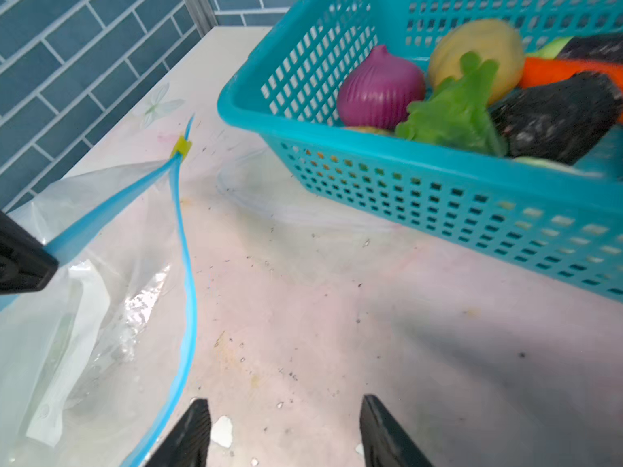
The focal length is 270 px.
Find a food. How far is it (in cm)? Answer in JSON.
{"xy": [553, 120], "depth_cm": 16.7}
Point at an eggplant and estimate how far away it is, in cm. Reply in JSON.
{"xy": [594, 49], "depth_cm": 21.3}
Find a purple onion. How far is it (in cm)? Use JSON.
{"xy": [385, 83], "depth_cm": 22.6}
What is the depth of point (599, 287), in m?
0.157
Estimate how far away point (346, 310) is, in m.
0.208
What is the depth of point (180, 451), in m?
0.069
